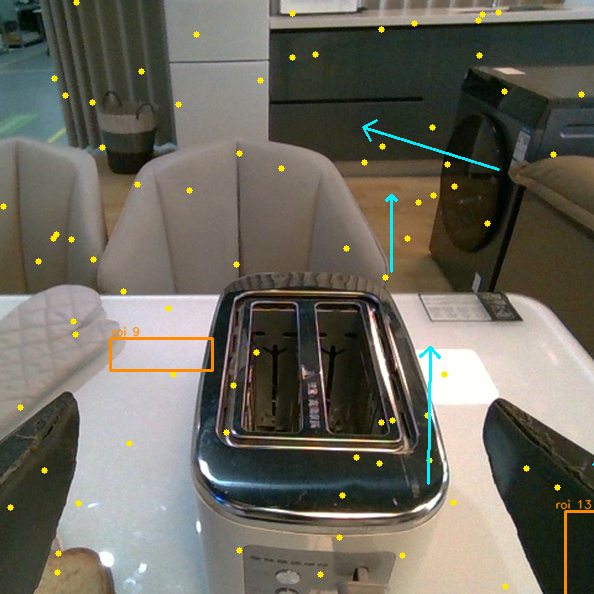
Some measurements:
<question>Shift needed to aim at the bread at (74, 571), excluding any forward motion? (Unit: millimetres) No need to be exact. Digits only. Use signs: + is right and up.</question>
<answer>-132, -287</answer>
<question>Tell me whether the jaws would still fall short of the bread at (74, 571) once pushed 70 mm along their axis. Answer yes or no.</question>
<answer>yes</answer>
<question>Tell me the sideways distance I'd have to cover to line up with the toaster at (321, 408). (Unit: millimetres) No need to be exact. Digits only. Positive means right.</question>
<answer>43</answer>
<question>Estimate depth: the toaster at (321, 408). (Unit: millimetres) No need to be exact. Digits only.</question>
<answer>317</answer>
